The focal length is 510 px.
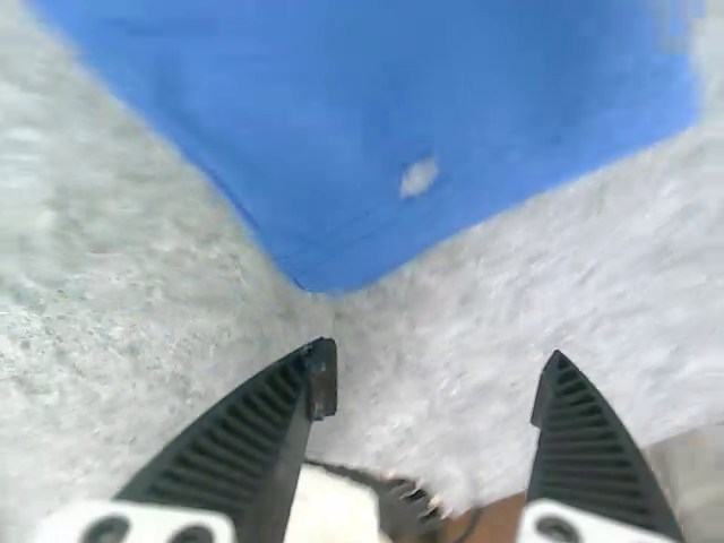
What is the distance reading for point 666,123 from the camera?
0.600ft

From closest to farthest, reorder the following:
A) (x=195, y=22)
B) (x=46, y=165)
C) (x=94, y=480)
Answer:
(x=195, y=22)
(x=46, y=165)
(x=94, y=480)

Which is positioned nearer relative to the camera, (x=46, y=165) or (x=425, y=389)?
(x=46, y=165)

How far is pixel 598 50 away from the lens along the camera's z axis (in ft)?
0.563

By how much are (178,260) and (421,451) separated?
15.2 cm

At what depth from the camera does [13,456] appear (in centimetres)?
27.4

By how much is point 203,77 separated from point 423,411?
0.576 feet

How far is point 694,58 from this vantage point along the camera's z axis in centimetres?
17.2

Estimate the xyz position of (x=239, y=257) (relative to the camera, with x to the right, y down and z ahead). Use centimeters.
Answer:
(-5.6, -0.6, 21.5)

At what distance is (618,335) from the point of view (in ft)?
0.743

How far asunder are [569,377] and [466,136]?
0.106 metres

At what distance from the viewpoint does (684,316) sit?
0.221 metres

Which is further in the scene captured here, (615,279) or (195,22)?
(615,279)

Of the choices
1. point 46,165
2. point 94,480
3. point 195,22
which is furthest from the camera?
point 94,480

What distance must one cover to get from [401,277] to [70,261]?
0.463 ft

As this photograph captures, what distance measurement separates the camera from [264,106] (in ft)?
0.606

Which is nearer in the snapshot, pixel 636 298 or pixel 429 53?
pixel 429 53

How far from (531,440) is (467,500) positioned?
5.3cm

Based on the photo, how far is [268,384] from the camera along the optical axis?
4.25 inches

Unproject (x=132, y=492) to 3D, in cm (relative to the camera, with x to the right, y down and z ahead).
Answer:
(-3.7, 3.4, 7.8)

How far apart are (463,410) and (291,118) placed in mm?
157

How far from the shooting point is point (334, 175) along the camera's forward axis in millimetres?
196

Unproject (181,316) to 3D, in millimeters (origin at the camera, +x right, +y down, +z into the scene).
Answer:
(-86, 20, 229)
